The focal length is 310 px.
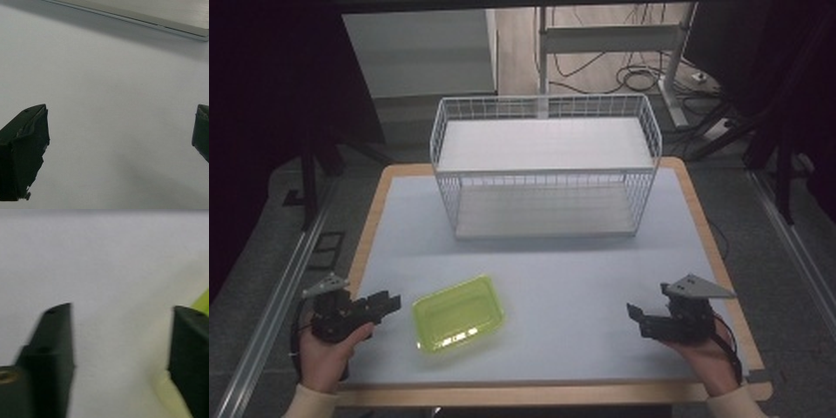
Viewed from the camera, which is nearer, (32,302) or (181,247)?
(32,302)

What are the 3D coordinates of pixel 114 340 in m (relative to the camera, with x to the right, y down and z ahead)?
(0.006, 0.016, 0.180)

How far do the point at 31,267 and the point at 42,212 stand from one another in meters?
0.06

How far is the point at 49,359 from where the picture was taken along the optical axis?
0.08 m

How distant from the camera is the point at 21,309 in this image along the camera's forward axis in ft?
0.55

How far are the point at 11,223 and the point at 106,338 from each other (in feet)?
0.32

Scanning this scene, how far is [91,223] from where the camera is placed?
0.772 feet

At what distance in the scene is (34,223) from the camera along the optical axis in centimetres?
21.2

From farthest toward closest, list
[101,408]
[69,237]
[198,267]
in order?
[198,267] > [69,237] > [101,408]

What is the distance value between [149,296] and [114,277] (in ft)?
0.09

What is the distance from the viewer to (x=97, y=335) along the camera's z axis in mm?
178

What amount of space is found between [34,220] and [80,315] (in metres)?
0.08

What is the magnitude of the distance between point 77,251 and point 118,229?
0.05m

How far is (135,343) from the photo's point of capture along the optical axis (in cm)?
18.5

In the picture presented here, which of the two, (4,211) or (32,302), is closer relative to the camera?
(32,302)

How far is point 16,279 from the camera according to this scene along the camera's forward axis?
179mm

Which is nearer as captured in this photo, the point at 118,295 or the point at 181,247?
the point at 118,295

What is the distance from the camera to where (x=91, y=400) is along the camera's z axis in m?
0.15

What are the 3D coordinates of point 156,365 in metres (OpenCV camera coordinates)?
(0.031, 0.031, 0.181)

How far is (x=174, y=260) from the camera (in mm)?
249

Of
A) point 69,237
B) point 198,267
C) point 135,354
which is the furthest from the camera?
point 198,267

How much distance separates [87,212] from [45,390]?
19.0cm

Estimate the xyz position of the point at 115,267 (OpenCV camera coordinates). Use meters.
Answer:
(0.008, -0.032, 0.218)
